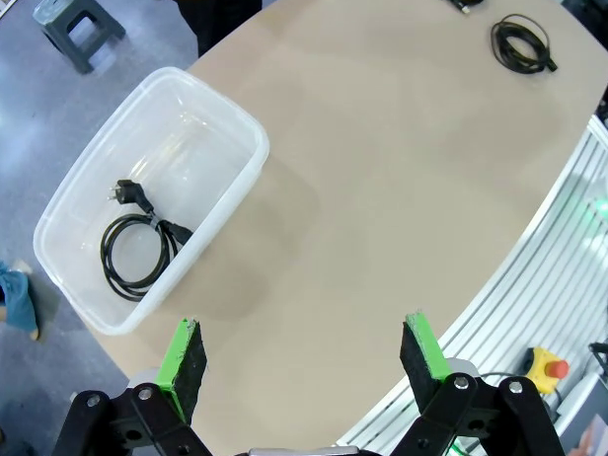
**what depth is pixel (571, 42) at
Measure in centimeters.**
56.8cm

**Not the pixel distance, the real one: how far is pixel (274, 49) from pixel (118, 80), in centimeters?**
143.6cm

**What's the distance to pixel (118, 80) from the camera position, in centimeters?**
157.5cm

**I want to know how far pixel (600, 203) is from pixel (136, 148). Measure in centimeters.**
99.1cm

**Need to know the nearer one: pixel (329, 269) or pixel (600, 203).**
Pixel (329, 269)

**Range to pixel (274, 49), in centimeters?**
56.4cm

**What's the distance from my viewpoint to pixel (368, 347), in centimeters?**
49.1cm

